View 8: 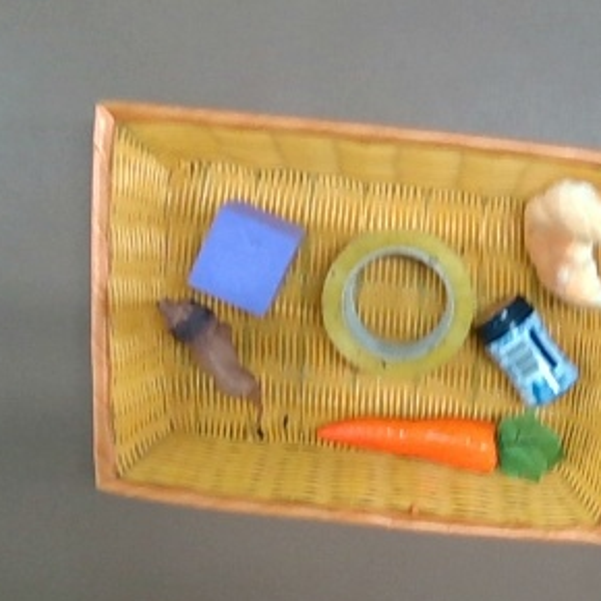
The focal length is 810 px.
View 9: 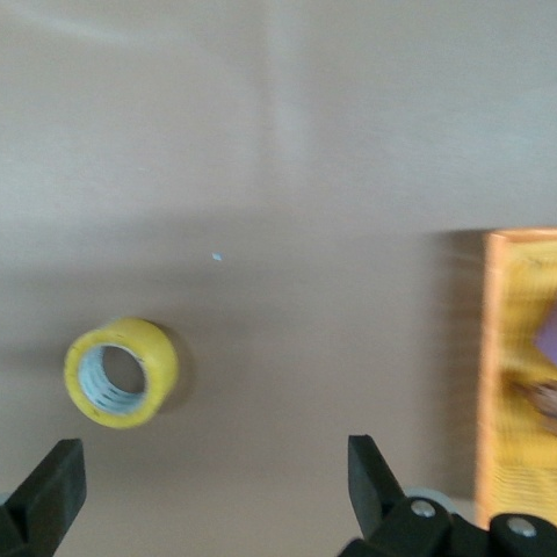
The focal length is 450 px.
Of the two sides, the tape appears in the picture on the left.
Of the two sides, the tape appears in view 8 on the right.
